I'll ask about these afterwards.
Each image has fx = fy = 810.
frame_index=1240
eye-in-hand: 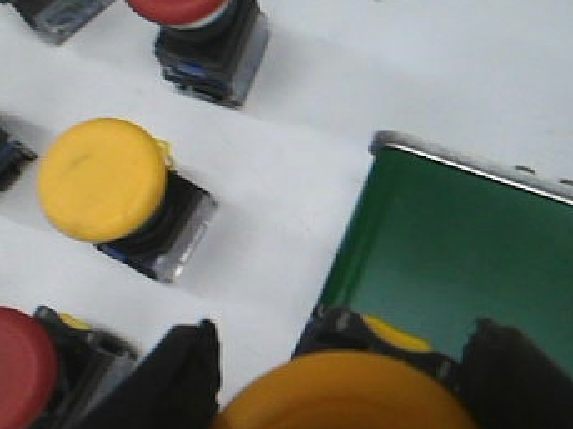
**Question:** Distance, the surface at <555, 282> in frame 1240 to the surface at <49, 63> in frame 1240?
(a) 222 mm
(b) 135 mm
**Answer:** (a) 222 mm

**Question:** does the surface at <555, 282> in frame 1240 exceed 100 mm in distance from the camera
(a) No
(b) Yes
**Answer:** (b) Yes

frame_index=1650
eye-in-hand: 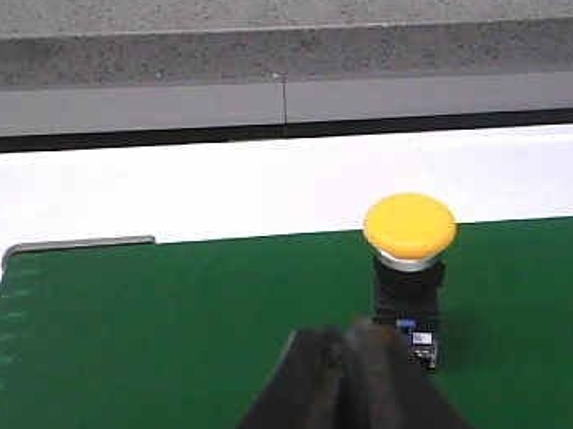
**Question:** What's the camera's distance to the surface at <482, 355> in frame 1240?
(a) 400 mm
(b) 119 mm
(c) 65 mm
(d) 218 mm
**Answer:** (b) 119 mm

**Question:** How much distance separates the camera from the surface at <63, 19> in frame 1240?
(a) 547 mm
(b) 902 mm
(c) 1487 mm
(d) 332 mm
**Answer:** (d) 332 mm

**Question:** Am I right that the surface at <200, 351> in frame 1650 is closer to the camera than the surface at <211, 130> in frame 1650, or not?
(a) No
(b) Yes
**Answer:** (b) Yes

